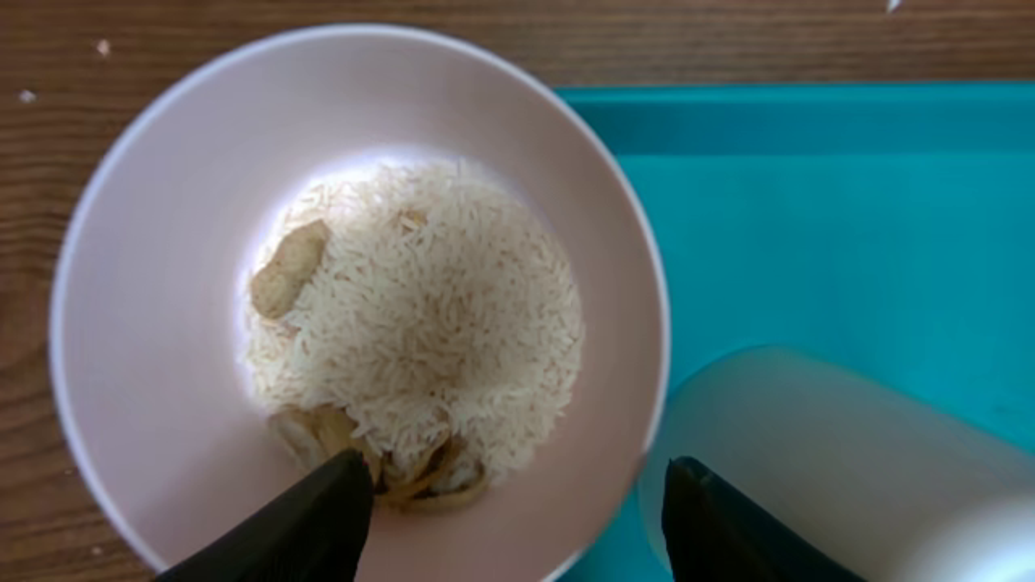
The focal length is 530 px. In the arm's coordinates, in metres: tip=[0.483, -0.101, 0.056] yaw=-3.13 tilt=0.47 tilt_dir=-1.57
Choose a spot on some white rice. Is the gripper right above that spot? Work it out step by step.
White rice: pixel (426, 338)
Going straight down, the gripper lands at: (515, 425)
Gap right in the image ≈ -0.024 m
Gap up in the image ≈ 0.022 m
Image right, in the arm's axes = (cos(yaw), sin(yaw)) = (cos(-3.13), sin(-3.13)) = (-1.000, -0.012)
Image up, in the arm's axes = (-sin(yaw), cos(yaw)) = (0.012, -1.000)
Move = gap right × image right + gap up × image up = -0.024 × (-1.000, -0.012) + 0.022 × (0.012, -1.000) = (0.024, -0.022) m
Target = tip + move = (0.483, -0.101) + (0.024, -0.022) = (0.507, -0.123) m
Distance to move = √(0.024² + (-0.022)²) = 0.033 m
Lined up (within 0.02 m)? 0.033 ≥ 0.02, so no
